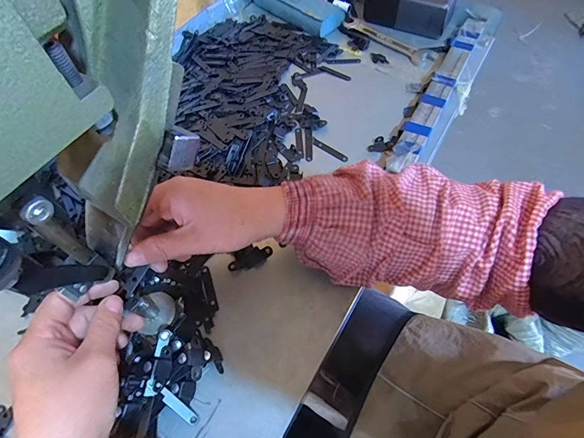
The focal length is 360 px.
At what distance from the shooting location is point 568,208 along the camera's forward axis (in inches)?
11.26

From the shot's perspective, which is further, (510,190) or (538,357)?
(538,357)

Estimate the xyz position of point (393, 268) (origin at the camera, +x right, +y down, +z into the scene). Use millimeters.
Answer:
(93, 45, 332)

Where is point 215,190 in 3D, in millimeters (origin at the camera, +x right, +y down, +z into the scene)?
(-60, -23, 286)

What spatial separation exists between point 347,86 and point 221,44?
20.3cm

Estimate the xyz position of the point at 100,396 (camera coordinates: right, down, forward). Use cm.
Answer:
(-12.2, 11.3, 23.3)

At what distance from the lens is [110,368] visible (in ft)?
0.81

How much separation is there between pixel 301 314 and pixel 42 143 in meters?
0.26

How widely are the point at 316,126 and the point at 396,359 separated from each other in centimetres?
33.3

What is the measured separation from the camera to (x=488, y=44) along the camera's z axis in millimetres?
542

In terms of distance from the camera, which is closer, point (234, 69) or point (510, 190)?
point (510, 190)

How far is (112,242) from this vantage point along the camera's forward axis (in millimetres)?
240

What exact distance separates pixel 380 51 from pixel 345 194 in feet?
1.15

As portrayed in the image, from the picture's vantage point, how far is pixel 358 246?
0.30m

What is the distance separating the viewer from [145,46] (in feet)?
0.54

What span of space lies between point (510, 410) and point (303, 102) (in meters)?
0.46

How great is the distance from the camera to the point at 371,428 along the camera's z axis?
0.45 metres

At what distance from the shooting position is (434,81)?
18.79 inches

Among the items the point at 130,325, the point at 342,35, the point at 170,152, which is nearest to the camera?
the point at 170,152

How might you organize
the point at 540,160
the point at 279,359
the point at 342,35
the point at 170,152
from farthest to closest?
1. the point at 540,160
2. the point at 342,35
3. the point at 279,359
4. the point at 170,152

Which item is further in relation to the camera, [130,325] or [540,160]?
[540,160]

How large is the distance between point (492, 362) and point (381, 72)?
43.1 cm

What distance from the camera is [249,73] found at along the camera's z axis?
0.51 meters
